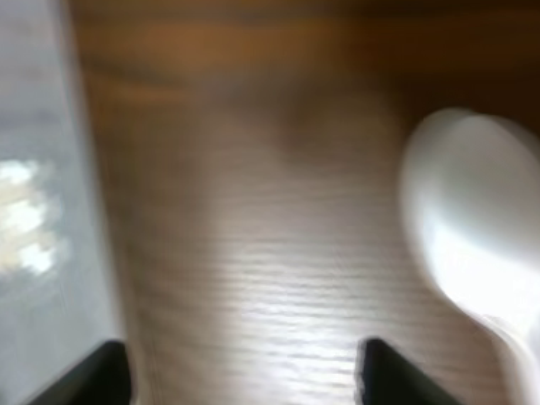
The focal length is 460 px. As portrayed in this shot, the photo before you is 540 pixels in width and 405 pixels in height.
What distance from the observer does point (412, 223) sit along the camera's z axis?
141mm

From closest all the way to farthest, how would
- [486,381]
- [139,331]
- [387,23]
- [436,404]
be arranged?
1. [436,404]
2. [387,23]
3. [486,381]
4. [139,331]

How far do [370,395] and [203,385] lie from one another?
9.8cm

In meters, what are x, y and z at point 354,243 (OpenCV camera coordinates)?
(0.026, 0.013, 0.147)

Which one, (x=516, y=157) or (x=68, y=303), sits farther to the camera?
(x=68, y=303)

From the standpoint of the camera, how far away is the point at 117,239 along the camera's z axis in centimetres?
16.8

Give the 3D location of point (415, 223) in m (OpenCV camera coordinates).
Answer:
(0.043, 0.006, 0.141)

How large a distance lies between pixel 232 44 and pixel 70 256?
10.1 centimetres

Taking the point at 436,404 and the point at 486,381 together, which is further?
the point at 486,381

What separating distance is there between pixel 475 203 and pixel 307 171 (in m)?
0.049

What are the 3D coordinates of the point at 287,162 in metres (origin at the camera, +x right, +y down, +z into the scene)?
(0.005, -0.012, 0.146)

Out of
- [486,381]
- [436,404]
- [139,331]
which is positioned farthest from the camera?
[139,331]

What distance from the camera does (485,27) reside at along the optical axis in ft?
0.405

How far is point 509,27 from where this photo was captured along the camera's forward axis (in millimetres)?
122

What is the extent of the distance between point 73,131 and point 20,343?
97 mm

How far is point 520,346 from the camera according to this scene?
14.3 centimetres

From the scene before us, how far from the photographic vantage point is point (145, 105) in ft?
0.497

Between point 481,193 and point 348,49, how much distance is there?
0.056 metres

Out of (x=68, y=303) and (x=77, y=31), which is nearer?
(x=77, y=31)

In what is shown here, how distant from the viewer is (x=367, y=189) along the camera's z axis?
0.466ft

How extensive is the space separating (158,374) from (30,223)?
0.255ft

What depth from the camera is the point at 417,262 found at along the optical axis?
144mm

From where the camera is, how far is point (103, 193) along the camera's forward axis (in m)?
0.165
